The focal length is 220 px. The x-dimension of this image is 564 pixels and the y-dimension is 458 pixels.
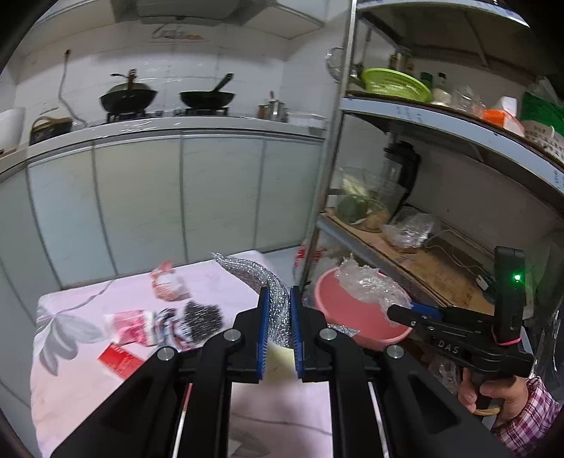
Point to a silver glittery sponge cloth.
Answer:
[254,278]

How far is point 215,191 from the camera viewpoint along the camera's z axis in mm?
957

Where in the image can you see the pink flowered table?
(88, 352)

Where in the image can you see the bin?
(353, 317)

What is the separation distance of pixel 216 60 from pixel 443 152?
4.648 feet

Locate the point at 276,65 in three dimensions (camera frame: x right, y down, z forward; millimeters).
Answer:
(-33, -1300, 1236)

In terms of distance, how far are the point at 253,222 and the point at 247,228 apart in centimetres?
4.4

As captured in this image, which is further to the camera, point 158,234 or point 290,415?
point 158,234

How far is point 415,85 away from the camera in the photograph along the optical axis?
378mm

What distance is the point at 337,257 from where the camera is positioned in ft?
2.376

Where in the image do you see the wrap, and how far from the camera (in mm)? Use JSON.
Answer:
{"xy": [370, 285], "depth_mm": 237}

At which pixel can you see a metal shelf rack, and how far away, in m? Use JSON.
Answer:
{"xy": [441, 123], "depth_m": 0.318}

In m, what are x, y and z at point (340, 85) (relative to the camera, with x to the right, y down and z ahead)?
(0.180, -0.461, 0.513)

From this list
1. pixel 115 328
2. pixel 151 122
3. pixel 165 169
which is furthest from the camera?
pixel 165 169

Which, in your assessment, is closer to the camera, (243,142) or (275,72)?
(243,142)

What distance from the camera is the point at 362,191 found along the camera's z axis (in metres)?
0.630

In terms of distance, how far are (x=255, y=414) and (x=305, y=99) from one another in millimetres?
1489

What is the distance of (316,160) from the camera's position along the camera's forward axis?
3.832 ft

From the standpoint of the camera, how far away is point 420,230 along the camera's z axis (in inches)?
19.49

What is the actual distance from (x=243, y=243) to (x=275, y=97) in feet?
3.641

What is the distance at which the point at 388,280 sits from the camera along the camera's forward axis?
240 millimetres

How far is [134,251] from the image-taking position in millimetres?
868

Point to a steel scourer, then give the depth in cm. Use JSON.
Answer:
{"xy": [204, 317], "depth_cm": 28.6}
